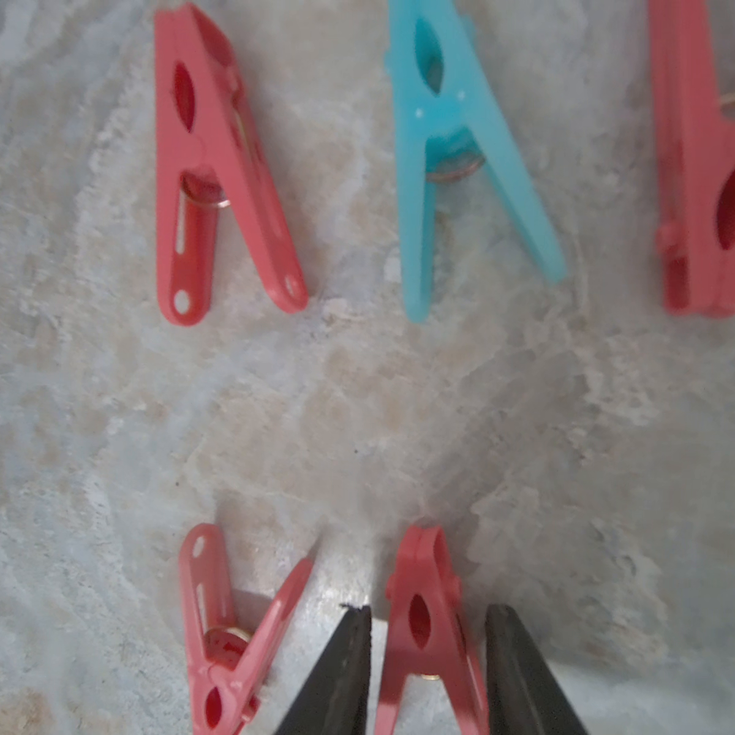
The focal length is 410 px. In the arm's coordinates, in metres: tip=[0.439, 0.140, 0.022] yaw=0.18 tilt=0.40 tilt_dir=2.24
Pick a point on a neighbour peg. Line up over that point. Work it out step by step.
Neighbour peg: pixel (233, 629)
Spot straight below the gripper: (431, 623)
Gap right in the image ≈ -0.051 m
Gap up in the image ≈ -0.009 m
Image right, in the arm's axes = (cos(yaw), sin(yaw)) = (cos(0.18), sin(0.18)) = (0.984, 0.179)
Image up, in the arm's axes = (-sin(yaw), cos(yaw)) = (-0.179, 0.984)
Move = gap right × image right + gap up × image up = -0.051 × (0.984, 0.179) + (-0.009) × (-0.179, 0.984) = (-0.049, -0.018) m
New position = tip + move = (0.439, 0.140) + (-0.049, -0.018) = (0.390, 0.122) m
Distance to move = √((-0.049)² + (-0.018)²) = 0.052 m
Already lined up (within 0.02 m)? 0.052 ≥ 0.02, so no
